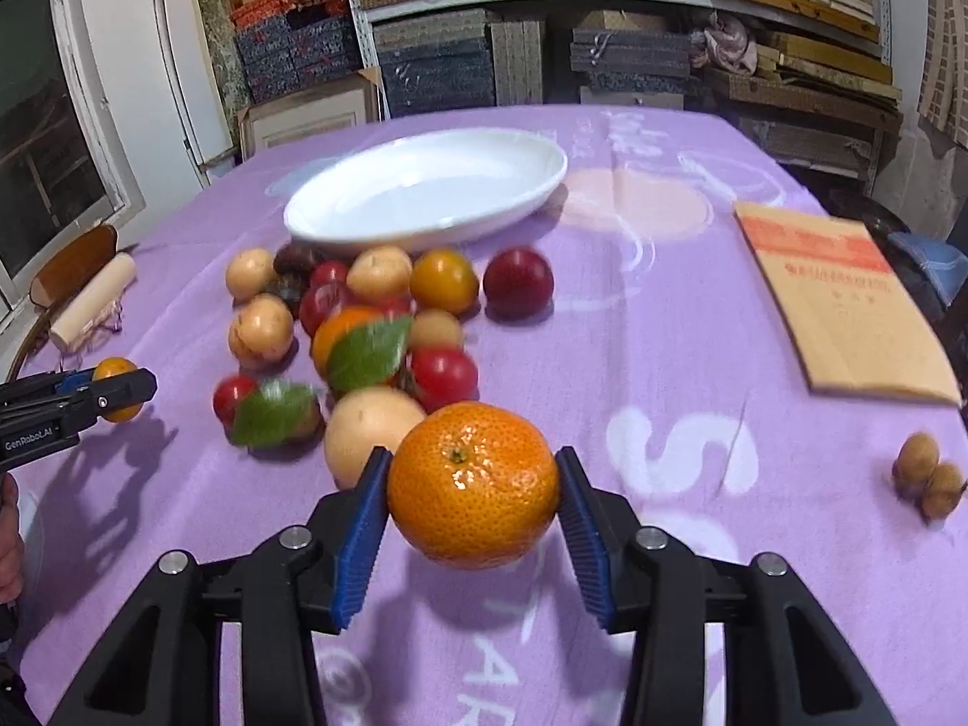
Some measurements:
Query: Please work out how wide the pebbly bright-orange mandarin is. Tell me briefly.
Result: Best guess: 44 millimeters.
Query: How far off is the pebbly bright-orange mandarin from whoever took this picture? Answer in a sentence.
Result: The pebbly bright-orange mandarin sits about 95 millimeters away.
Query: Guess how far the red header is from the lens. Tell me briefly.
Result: Looks like 256 millimeters.
